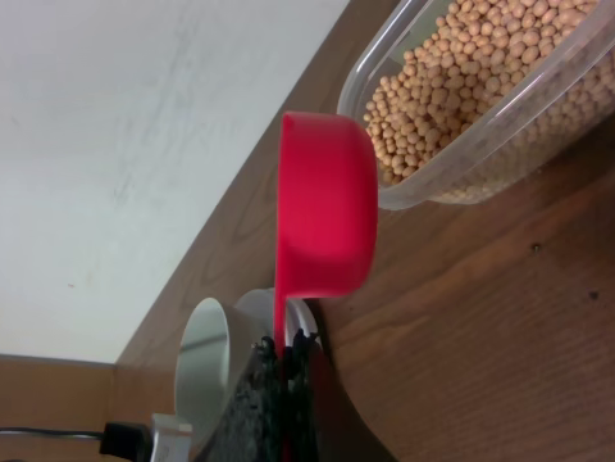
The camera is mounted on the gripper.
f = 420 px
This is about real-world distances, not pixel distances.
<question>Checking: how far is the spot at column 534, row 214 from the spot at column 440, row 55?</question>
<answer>101mm</answer>
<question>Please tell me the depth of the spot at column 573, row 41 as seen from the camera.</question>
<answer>157mm</answer>
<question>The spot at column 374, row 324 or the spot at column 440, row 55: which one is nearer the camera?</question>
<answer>the spot at column 440, row 55</answer>
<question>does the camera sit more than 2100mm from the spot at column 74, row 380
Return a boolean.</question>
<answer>false</answer>
